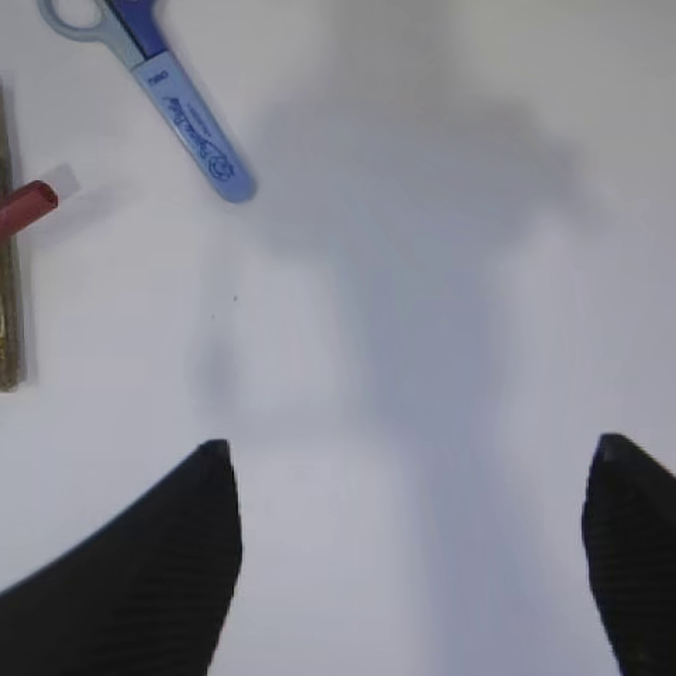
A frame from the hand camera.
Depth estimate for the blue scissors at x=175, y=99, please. Looking through the camera, the blue scissors at x=175, y=99 is about 12 in away.
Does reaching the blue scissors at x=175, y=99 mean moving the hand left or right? Relative to the gripper, the blue scissors at x=175, y=99 is on the left.
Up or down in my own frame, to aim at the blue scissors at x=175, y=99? In the camera picture, the jaws need to travel toward the blue scissors at x=175, y=99 by going up.
